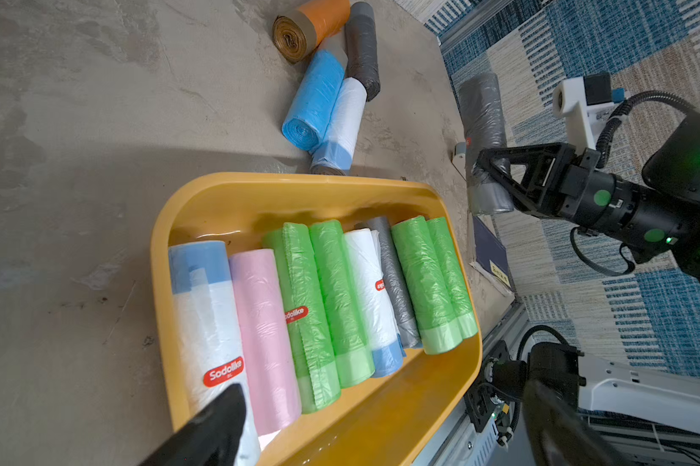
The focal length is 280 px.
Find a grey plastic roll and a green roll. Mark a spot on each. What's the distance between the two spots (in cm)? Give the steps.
Grey plastic roll: at (480, 91), depth: about 32.9 cm
Green roll: at (344, 315), depth: about 27.2 cm
Gap in the image plane: about 27.3 cm
Depth gap = 32.9 - 27.2 = 5.7 cm
Distance = sqrt(gap in the image plane^2 + depth gap^2) = sqrt(27.3^2 + 5.7^2) = 27.9 cm
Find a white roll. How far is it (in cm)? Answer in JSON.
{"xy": [333, 154], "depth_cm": 31.9}
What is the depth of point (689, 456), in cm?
58.5
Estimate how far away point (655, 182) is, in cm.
26.8
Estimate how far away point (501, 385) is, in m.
0.488
